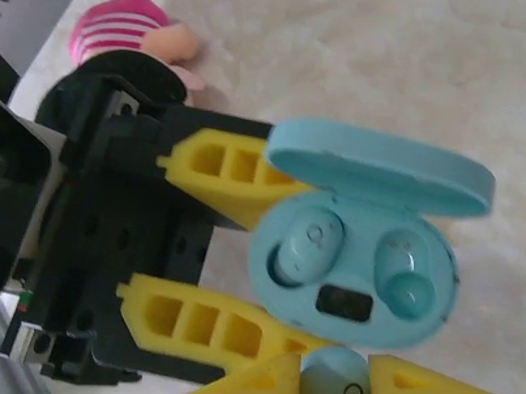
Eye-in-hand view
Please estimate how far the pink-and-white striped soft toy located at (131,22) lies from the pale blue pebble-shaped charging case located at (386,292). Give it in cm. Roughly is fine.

Around 35cm.

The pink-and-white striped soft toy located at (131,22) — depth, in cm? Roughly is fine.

Around 40cm.

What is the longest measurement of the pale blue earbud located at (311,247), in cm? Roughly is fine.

Around 2cm.

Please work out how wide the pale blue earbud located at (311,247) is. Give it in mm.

Around 15mm.

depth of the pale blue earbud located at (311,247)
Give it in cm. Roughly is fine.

Around 14cm.

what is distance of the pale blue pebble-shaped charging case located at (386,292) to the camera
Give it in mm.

Around 142mm.

